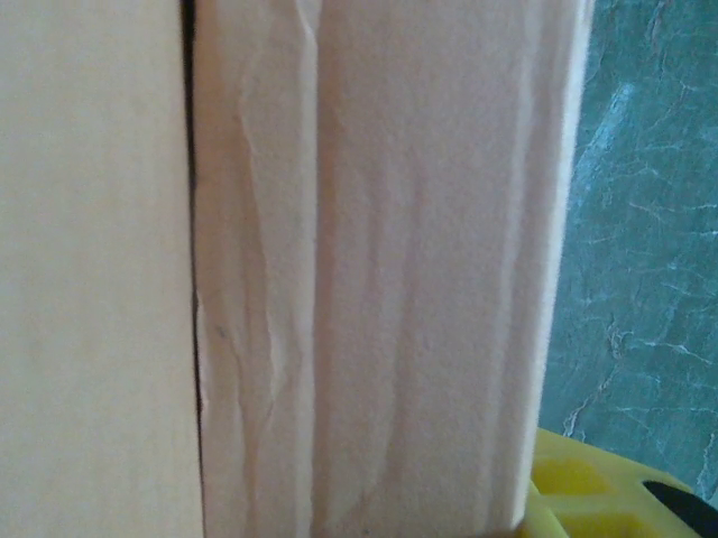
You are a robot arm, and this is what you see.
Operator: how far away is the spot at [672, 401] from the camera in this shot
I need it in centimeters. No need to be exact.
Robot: It's about 17 cm away.
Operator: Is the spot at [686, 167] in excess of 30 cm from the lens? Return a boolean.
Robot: false
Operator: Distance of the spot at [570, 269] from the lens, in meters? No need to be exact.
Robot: 0.15 m.
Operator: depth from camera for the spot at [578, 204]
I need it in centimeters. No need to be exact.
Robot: 15 cm, roughly.
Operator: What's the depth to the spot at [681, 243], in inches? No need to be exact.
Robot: That's 6 in.
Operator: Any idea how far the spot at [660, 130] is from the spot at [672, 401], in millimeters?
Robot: It's about 100 mm.
